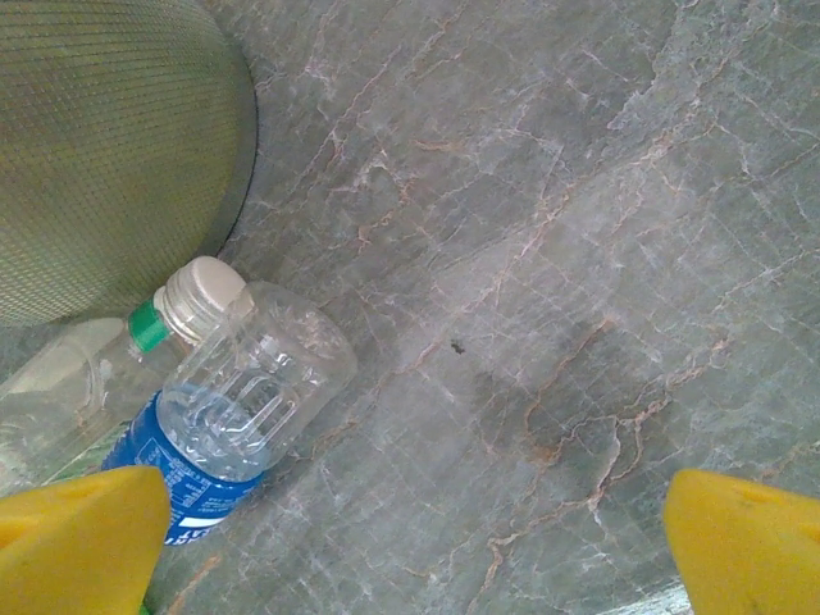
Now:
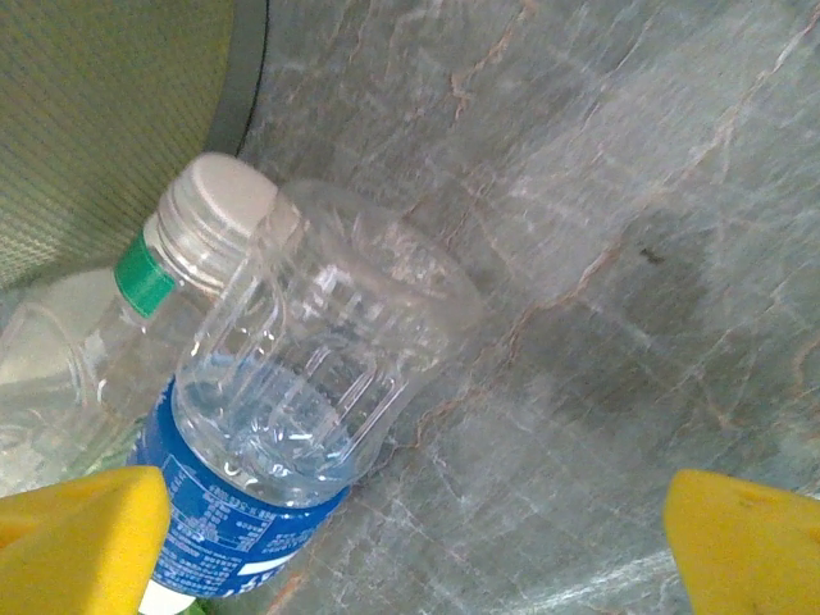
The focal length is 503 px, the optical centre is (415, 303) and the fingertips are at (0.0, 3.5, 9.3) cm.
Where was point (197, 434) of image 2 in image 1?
[171, 426]
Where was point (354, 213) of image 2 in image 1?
[287, 304]
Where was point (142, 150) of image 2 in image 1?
[159, 246]
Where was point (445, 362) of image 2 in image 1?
[332, 399]
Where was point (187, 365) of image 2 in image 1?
[171, 384]
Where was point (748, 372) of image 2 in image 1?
[503, 420]
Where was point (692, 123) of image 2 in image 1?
[482, 276]
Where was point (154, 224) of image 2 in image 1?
[161, 295]
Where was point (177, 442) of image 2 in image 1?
[157, 430]
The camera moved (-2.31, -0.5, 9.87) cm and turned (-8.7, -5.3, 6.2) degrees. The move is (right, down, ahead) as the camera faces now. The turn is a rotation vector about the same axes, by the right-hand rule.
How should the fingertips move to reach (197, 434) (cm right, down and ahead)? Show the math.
Same point in image 1: (171, 426)
Lens distortion: small
Without the rotation = (171, 426) rotated by (8.7, 5.3, -6.2) degrees = (241, 366)
Parallax in y = 366 - 434 = -68 px
Pixels from centre = 366 - 303 = 63 px
Depth = (focal length · move down - pixels from centre · move ahead) / parallax = (503 · (-0.5) - 63 · 9.87) / (-68) = (-251.5 - 621.81) / (-68) = -873.31 / (-68) = 12.8 cm
Right of the camera = (x - centre x) · depth / focal length = (197 - 415) · 12.8 / 503 = -5.5 cm
Down from the camera = (y - centre y) · depth / focal length = (434 - 303) · 12.8 / 503 = 3.3 cm
From the fingertips = (right, down, depth) - fingertips = (-5.5, 3.3, 12.8) - (0.0, 3.5, 9.3) = (-5.5, -0.2, 3.5) cm
Between the fingers? no
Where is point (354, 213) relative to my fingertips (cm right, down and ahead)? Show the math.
Same point in image 1: (287, 304)
Lens distortion: small
Without the rotation = (287, 304) rotated by (8.7, 5.3, -6.2) degrees = (331, 239)
Parallax in y = 239 - 213 = 26 px
Pixels from centre = 239 - 303 = -64 px
Depth = (focal length · move down - pixels from centre · move ahead) / parallax = (503 · (-0.5) - (-64) · 9.87) / 26 = (-251.5 - (-631.68)) / 26 = 380.18 / 26 = 14.6 cm
Right of the camera = (x - centre x) · depth / focal length = (354 - 415) · 14.6 / 503 = -1.8 cm
Down from the camera = (y - centre y) · depth / focal length = (213 - 303) · 14.6 / 503 = -2.6 cm
From the fingertips = (right, down, depth) - fingertips = (-1.8, -2.6, 14.6) - (0.0, 3.5, 9.3) = (-1.8, -6.1, 5.3) cm
Between the fingers? no
